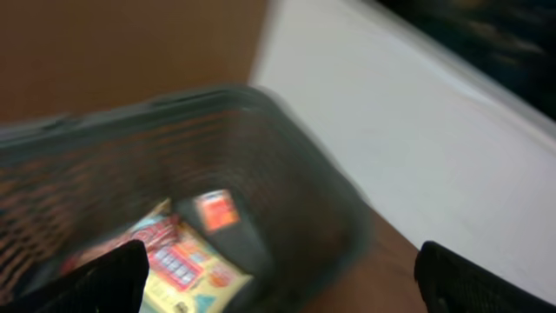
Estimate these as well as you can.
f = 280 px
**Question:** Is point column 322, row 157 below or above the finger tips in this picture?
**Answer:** Above.

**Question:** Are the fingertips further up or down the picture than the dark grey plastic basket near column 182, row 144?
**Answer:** Down.

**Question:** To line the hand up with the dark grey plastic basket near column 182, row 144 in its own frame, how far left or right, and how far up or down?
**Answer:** 14.5 cm left and 9.6 cm down.

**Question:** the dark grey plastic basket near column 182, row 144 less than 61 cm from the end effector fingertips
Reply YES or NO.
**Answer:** YES.

